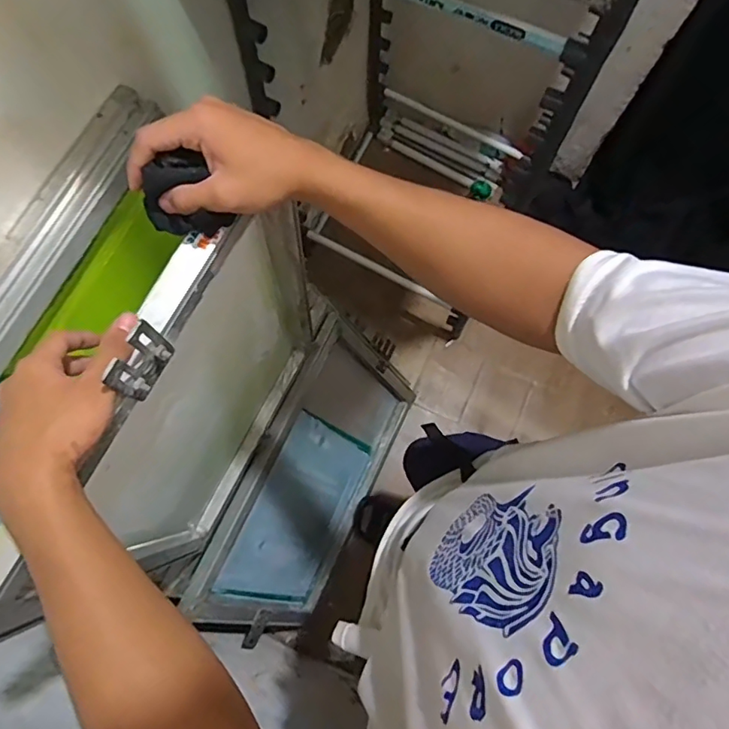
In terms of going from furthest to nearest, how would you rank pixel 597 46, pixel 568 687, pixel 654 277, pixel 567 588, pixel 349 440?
pixel 349 440 → pixel 597 46 → pixel 654 277 → pixel 567 588 → pixel 568 687

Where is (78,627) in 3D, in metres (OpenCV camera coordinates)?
(-0.168, 0.155, 0.304)

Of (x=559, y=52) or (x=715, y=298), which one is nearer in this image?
(x=715, y=298)

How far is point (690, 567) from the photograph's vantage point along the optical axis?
21.7 centimetres

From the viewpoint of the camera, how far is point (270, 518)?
1138mm

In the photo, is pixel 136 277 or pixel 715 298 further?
pixel 136 277

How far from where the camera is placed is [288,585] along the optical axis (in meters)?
1.234

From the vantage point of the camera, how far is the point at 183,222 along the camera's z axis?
15.98 inches

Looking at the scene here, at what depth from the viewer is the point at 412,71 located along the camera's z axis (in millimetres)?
1488

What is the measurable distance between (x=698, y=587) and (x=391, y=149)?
166.9 cm

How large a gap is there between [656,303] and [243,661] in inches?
43.88

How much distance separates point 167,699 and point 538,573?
226 mm

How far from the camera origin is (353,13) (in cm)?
119.5

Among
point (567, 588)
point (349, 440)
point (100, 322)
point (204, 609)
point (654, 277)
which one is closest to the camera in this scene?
point (567, 588)

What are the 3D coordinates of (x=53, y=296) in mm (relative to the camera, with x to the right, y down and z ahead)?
(-402, -88, 669)

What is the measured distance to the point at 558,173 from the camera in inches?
64.13

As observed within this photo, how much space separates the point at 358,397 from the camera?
1.284 meters

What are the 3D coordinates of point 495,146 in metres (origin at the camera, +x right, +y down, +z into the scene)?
(0.398, -0.663, 1.569)

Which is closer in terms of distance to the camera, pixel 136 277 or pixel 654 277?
pixel 654 277

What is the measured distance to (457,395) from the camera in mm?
1507

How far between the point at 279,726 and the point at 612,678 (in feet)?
2.891

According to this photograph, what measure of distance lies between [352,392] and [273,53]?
2.429ft

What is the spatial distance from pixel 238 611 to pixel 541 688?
1002 mm
